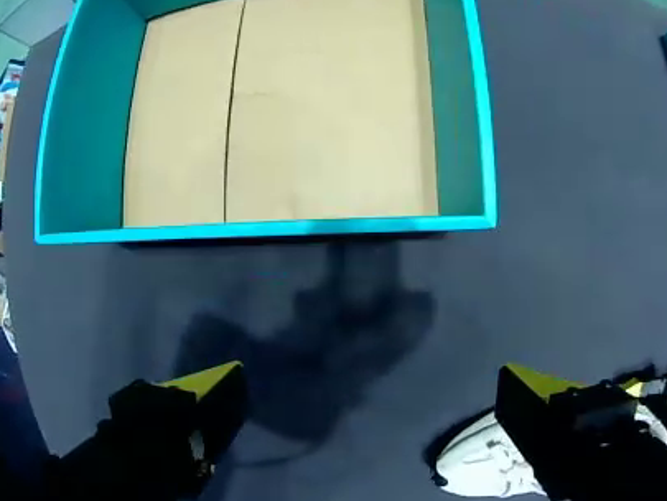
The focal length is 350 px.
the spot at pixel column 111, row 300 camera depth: 14.7 inches
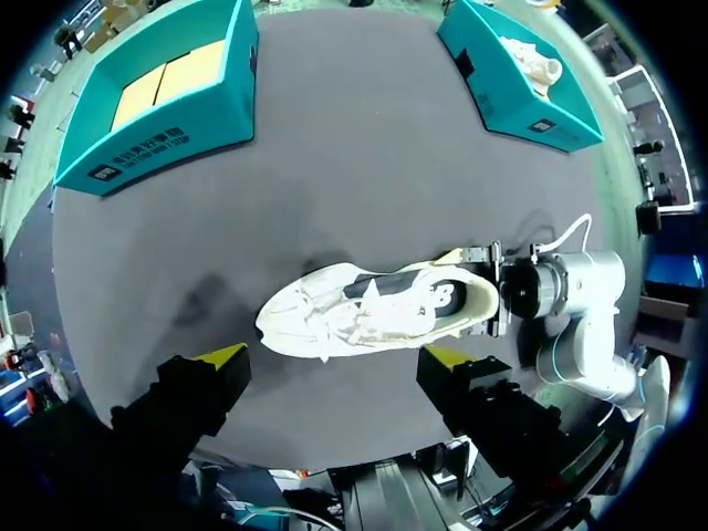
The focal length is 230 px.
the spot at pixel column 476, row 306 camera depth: 10.0 inches
